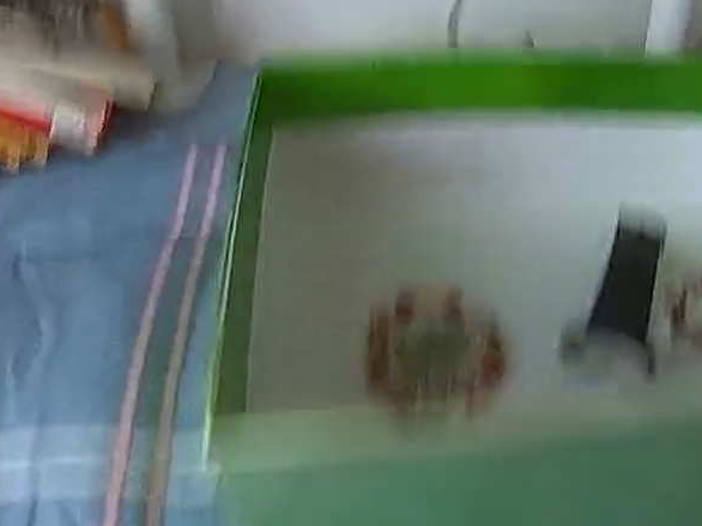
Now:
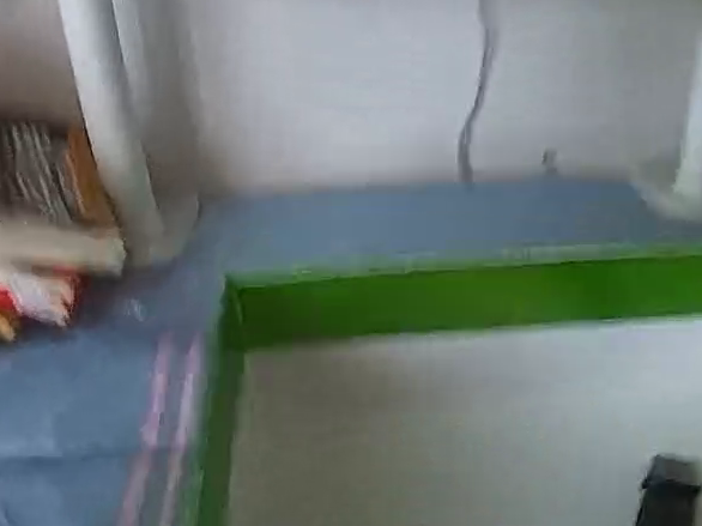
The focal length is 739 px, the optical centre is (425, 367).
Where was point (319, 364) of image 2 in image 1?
[336, 145]
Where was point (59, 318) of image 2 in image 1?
[88, 146]
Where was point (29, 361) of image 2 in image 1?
[61, 179]
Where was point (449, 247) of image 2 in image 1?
hidden
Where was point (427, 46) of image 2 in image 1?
out of view
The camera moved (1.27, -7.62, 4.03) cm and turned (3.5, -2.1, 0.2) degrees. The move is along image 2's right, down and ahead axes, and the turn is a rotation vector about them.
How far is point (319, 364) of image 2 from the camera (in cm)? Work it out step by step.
In image 1: (336, 145)
Lens distortion: too large to triangulate
Depth ≈ 27.6 cm
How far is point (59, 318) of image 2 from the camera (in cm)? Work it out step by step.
In image 1: (88, 146)
Lens distortion: too large to triangulate
Depth ≈ 34.2 cm
